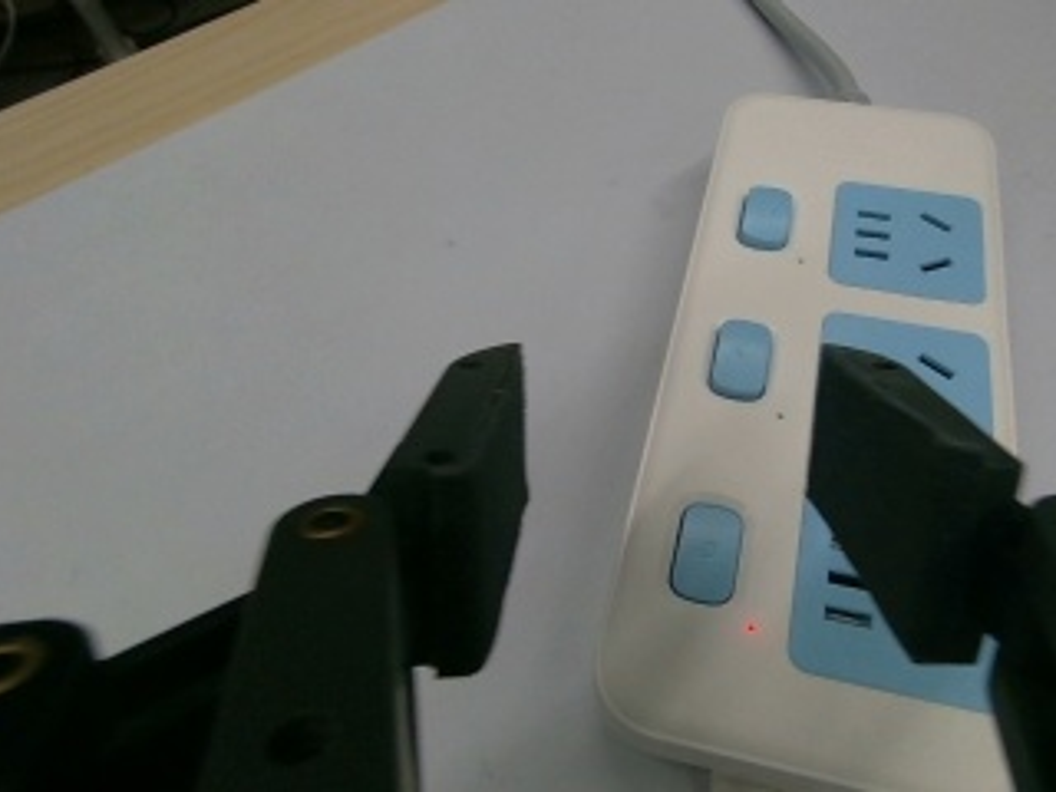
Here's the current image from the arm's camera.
Q: Seen through the front of a slide of this image, which side holds the blue switch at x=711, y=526, right or left?
A: right
Q: To set a sponge in the same half of the image as the power strip, should the robot put it in the left or right half?
A: right
Q: Which half of a mirrored copy of this photo contains the blue switch, right or left?
A: left
